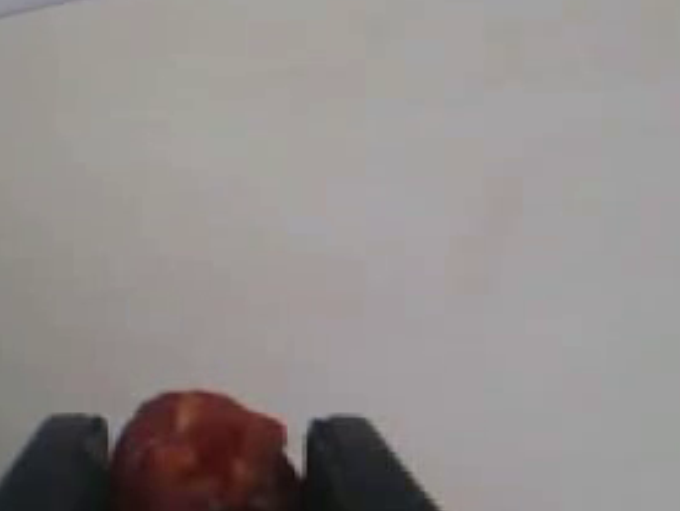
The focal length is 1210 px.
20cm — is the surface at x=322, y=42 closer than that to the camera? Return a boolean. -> False
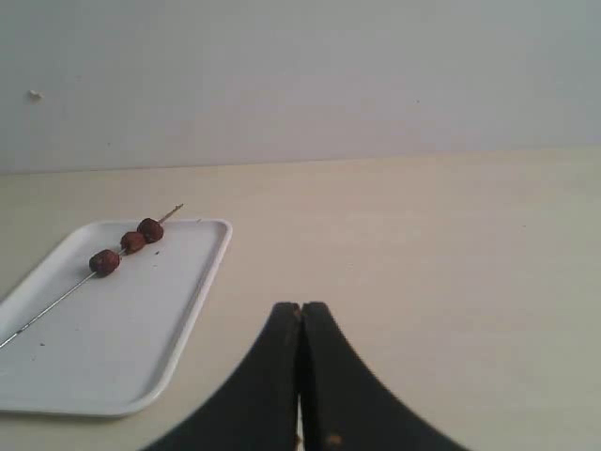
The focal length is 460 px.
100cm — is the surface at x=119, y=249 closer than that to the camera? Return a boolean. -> True
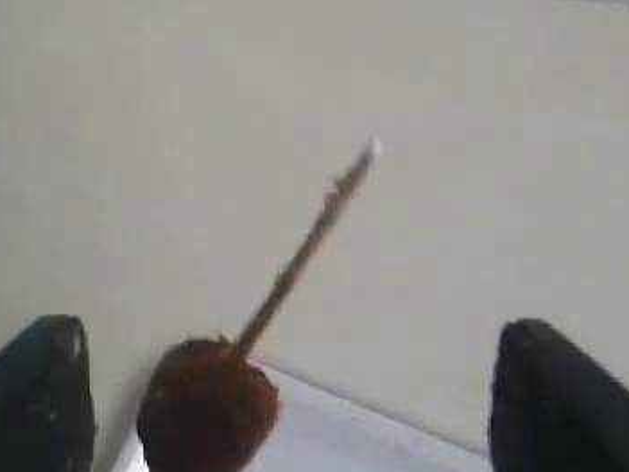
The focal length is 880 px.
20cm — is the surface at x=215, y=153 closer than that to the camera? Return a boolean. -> False
